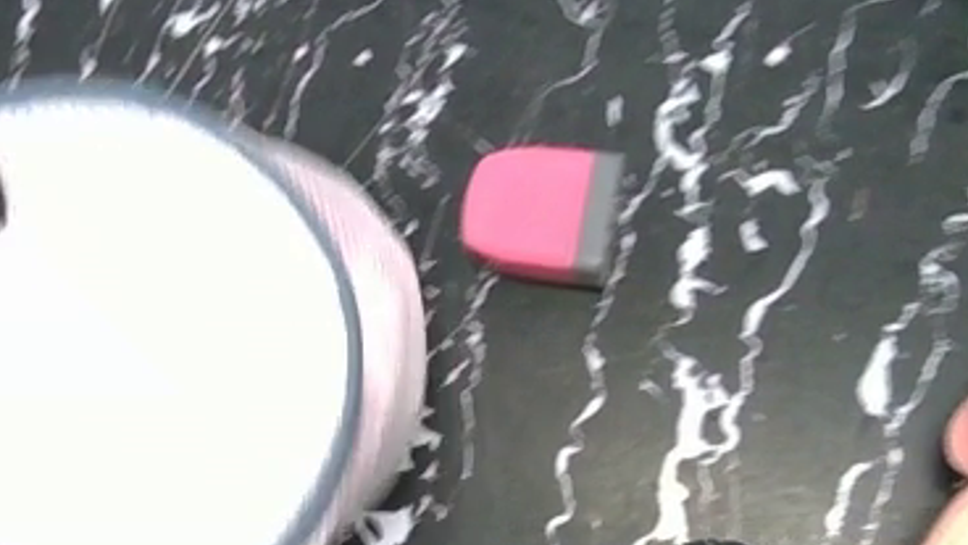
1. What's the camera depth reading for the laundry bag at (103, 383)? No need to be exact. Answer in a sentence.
It's roughly 31 cm from the lens.
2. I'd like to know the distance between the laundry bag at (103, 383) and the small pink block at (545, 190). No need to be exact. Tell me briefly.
Around 17 cm, point to point.
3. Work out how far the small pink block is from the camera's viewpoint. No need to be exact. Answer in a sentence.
I'd estimate 39 cm.
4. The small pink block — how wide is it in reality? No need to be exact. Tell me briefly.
Somewhere near 5 cm.
